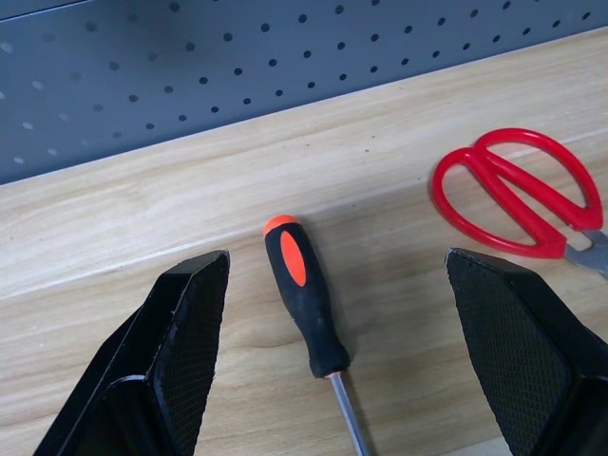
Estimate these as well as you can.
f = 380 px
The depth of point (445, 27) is 10.2 in.
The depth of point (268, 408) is 6.9 in.
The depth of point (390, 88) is 11.0 in.
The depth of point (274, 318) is 7.9 in.
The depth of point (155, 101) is 10.2 in.
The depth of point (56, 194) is 10.4 in.
